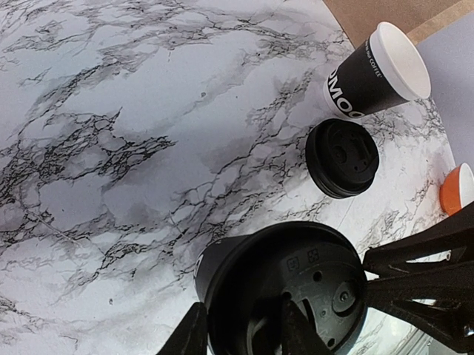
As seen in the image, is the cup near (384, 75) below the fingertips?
No.
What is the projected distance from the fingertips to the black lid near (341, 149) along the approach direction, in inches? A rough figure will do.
About 7 inches.
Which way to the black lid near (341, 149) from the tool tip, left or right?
Right, no doubt.
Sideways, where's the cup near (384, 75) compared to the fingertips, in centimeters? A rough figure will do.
Roughly 13 centimeters to the right for the cup near (384, 75).
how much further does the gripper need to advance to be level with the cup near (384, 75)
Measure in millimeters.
I'd say 156 millimeters.
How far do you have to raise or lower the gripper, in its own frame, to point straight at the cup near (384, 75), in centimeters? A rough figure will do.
The up/down move of the end effector in its own frame that lines it up with the cup near (384, 75) is 10 centimeters up.
